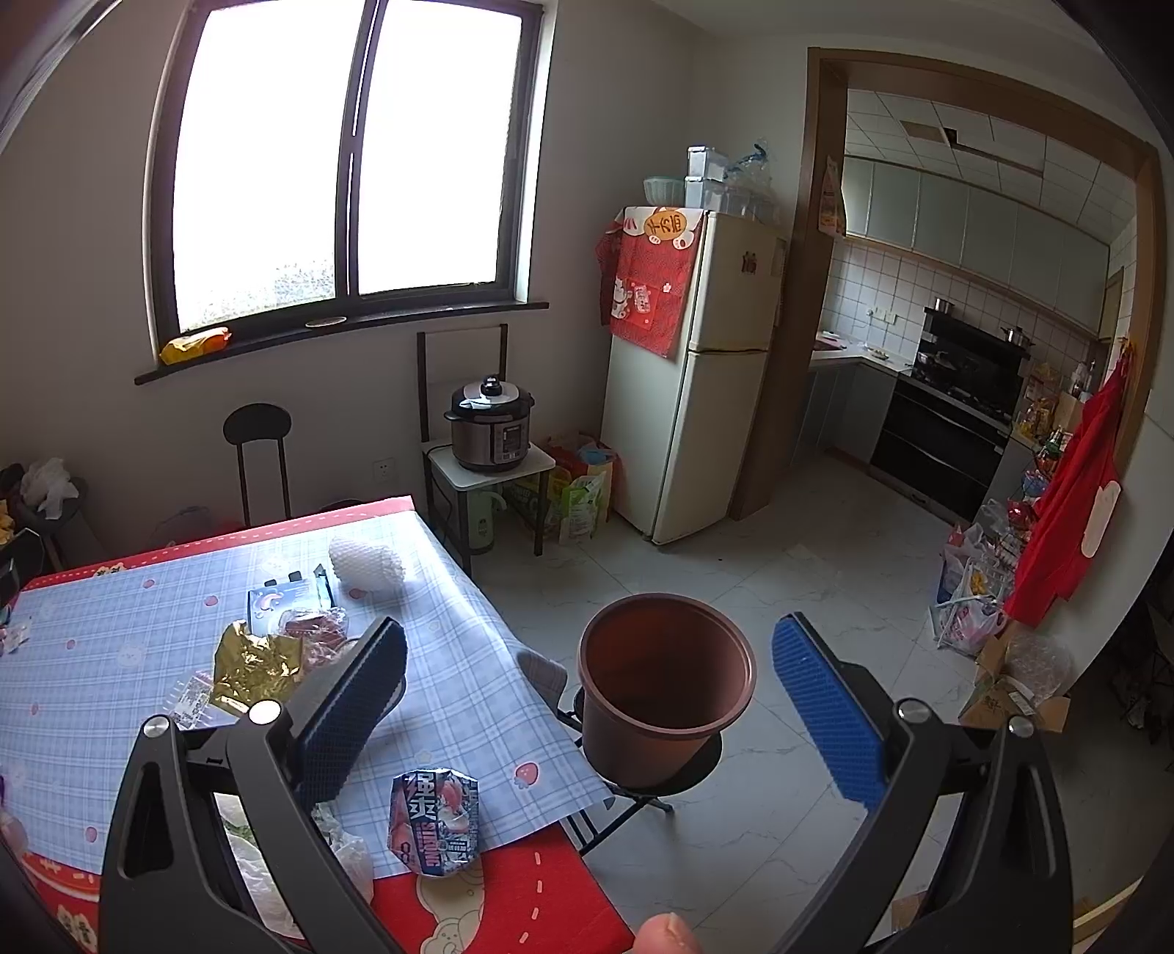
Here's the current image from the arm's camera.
### Is the cooker's width under 60 centimeters? Answer in JSON.
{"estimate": true}

### Which one is more in the foreground, the brown bin or the black stool at (254, 422)? Answer in JSON.
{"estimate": "brown bin"}

